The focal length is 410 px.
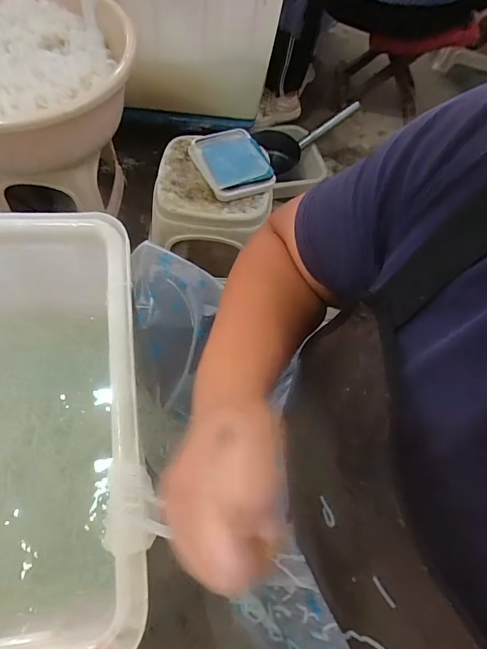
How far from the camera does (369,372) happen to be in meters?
0.25

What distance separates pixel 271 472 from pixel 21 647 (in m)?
0.33

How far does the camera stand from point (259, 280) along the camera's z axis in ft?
1.10

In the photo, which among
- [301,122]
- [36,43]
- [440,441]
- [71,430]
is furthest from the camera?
[301,122]

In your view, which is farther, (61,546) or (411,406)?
(61,546)

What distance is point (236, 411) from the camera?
21.7cm

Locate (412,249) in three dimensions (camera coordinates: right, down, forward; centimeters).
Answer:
(9.6, -4.3, 24.7)

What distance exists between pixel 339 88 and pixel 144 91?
0.93 m

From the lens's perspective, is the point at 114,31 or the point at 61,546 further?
the point at 114,31

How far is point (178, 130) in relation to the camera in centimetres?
118.2

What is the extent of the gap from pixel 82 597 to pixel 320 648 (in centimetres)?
30.9

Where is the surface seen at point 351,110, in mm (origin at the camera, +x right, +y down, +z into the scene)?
(306, -621, 1227)

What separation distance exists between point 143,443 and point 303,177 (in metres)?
0.89

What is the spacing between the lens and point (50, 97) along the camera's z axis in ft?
2.46

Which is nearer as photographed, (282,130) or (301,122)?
(282,130)

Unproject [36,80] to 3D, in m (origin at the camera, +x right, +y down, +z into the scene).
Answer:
(-0.402, -0.469, 0.751)

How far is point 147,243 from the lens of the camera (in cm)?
52.9

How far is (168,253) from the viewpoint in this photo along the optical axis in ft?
1.77

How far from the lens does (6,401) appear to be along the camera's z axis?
2.032 feet

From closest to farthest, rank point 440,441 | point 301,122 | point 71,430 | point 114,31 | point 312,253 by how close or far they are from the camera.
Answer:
point 440,441
point 312,253
point 71,430
point 114,31
point 301,122

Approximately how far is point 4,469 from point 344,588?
0.54 metres

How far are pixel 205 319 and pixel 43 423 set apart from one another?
0.35m

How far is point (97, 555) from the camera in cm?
53.1
